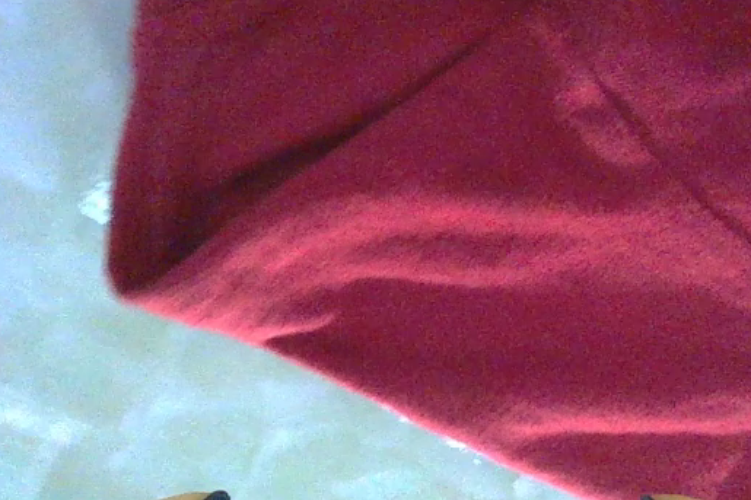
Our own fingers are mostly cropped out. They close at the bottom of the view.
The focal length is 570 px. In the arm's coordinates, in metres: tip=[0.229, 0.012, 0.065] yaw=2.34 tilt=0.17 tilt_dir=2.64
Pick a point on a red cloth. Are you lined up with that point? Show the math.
Red cloth: pixel (562, 206)
Going straight down, the gripper lands at: (401, 342)
Offset right in the picture ≈ 0.035 m
Offset up in the picture ≈ 0.033 m
Picture right, in the arm's axes = (cos(yaw), sin(yaw)) = (cos(2.34), sin(2.34)) = (-0.696, 0.718)
Picture up, in the arm's axes = (-sin(yaw), cos(yaw)) = (-0.718, -0.696)
Move = offset right · picture right + offset up · picture up = 0.035 · (-0.696, 0.718) + 0.033 · (-0.718, -0.696) = (-0.048, 0.002) m
New position = tip + move = (0.229, 0.012) + (-0.048, 0.002) = (0.181, 0.014) m
Distance to move = √((-0.048)² + 0.002²) = 0.048 m
Lined up (within 0.02 m)? 0.048 ≥ 0.02, so no
